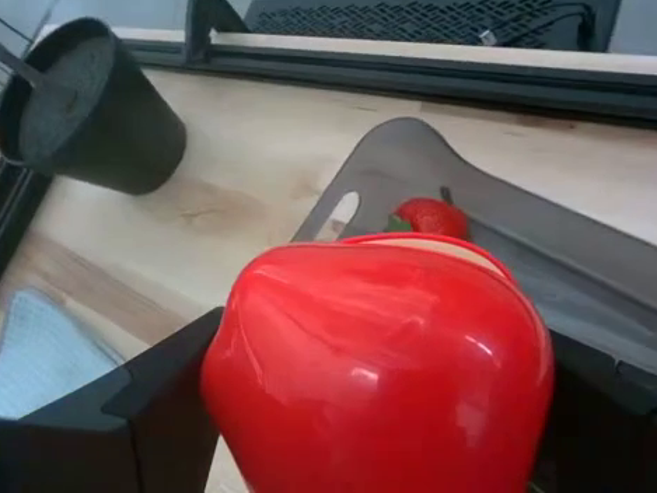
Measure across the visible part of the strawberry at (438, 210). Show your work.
True size ≈ 3.8 cm
Edges: (399, 205), (466, 215)
Size in pixels = √((466 - 399)² + (215 - 205)²) = 68 px
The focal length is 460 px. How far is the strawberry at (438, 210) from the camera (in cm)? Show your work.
Depth = focal length · true size / size in pixels = 460 · 3.8 / 68 = 25.7 cm
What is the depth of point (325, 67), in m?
0.33
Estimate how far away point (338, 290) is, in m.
0.07
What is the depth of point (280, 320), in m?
0.07
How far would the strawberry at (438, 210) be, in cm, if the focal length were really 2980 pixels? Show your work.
Depth = focal length · true size / size in pixels = 2980 · 3.8 / 68 = 166.5 cm
